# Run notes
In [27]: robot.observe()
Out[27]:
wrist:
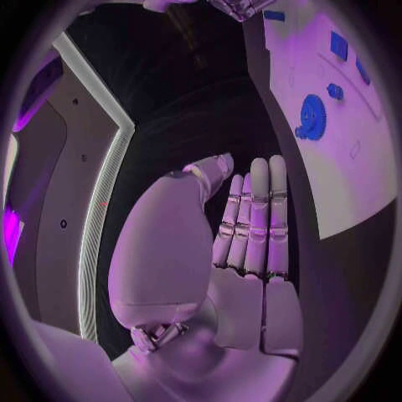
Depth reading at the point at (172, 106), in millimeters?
1233 mm
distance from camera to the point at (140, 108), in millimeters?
1333 mm
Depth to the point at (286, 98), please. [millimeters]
185 mm
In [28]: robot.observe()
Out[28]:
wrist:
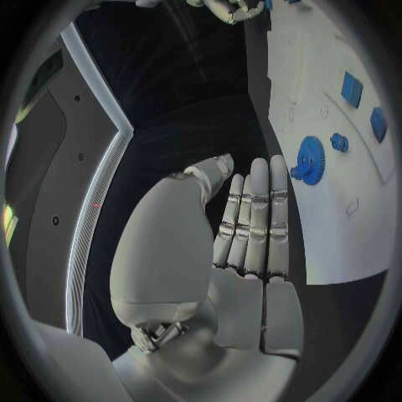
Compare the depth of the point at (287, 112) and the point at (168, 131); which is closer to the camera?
the point at (287, 112)
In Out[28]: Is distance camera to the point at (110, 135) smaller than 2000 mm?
yes
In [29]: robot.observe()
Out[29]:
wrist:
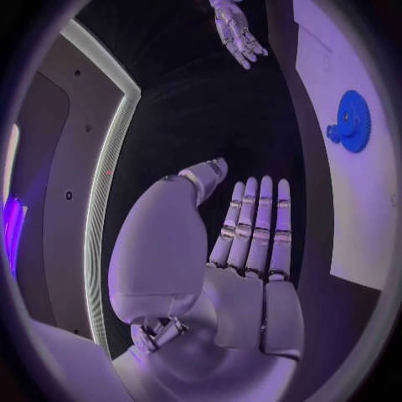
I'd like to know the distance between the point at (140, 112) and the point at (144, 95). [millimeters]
349 mm
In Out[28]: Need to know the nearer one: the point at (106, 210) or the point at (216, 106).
the point at (216, 106)
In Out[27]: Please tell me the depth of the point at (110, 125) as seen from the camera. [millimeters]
1195 mm
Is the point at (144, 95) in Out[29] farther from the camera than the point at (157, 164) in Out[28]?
yes
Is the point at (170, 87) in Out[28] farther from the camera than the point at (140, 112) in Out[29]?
no
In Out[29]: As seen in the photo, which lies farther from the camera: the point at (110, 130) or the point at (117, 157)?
the point at (117, 157)
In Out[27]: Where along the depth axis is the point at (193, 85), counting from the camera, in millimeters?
1071 mm
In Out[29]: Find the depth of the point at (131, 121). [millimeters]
1345 mm
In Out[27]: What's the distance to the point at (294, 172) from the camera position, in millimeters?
233 mm
